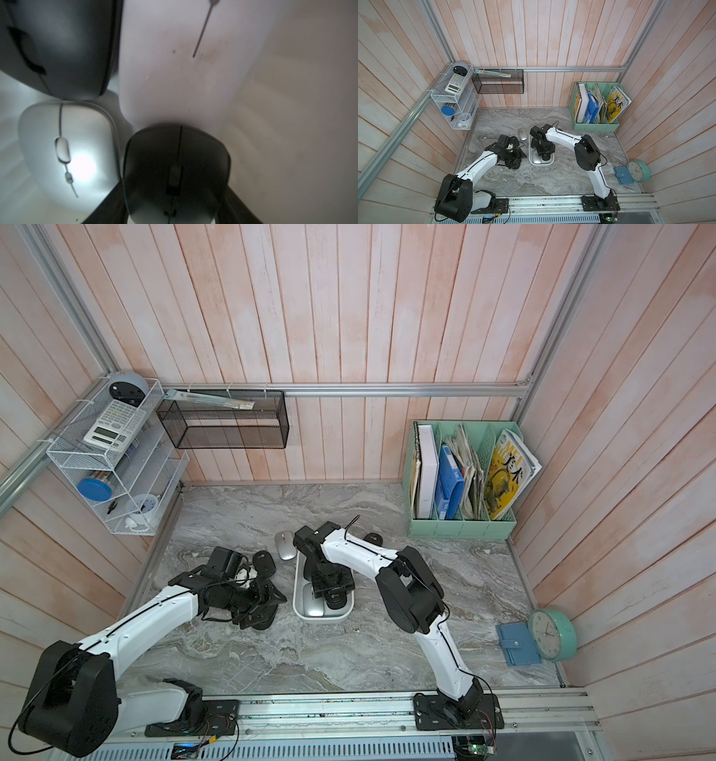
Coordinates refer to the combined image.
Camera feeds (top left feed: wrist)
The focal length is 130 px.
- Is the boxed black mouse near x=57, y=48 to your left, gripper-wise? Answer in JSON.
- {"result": true}
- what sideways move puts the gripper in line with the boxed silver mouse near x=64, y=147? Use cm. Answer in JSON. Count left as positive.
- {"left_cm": 5.9}
